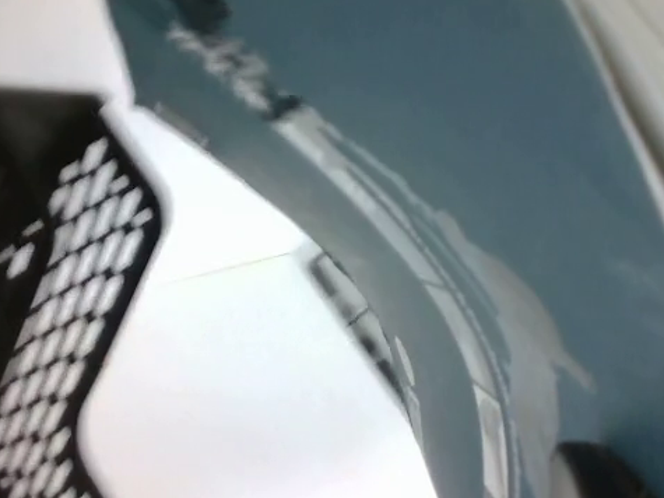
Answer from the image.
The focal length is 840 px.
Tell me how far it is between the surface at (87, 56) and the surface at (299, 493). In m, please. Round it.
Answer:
~0.53 meters
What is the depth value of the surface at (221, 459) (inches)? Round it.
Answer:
~33 inches
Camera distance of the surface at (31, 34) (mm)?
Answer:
~486 millimeters
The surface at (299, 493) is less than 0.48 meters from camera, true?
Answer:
No
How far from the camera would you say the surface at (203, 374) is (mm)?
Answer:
~898 millimeters
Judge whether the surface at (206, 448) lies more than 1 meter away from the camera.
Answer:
No
